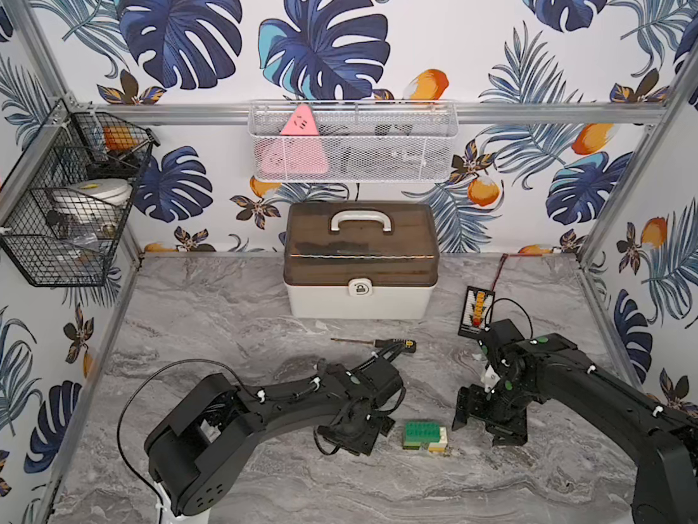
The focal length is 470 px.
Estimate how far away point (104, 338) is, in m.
1.126
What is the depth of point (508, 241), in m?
1.235
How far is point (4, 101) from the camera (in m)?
0.793
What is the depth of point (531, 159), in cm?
104.6
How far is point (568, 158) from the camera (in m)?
1.047
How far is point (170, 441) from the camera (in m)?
0.509
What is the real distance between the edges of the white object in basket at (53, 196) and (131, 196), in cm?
12.2
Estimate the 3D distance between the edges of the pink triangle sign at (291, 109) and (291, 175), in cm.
12.2
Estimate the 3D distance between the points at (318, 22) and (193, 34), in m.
0.226
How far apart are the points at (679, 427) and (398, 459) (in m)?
0.510
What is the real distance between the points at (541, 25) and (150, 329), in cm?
99.6
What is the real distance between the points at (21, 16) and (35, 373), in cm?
61.8
